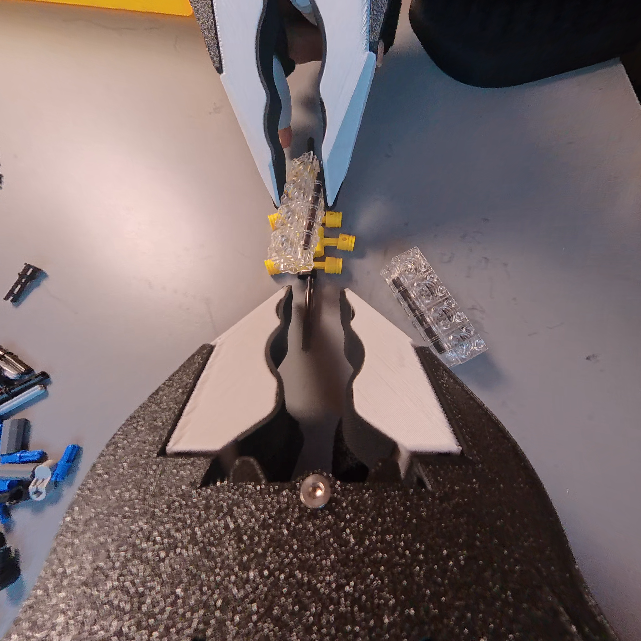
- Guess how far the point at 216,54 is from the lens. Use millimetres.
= 127
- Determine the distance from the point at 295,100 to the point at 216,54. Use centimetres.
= 9.1
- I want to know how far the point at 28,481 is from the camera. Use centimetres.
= 13.1
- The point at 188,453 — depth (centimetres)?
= 6.2
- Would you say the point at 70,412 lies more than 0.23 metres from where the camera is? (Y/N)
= N.
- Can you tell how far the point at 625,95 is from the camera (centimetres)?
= 20.4
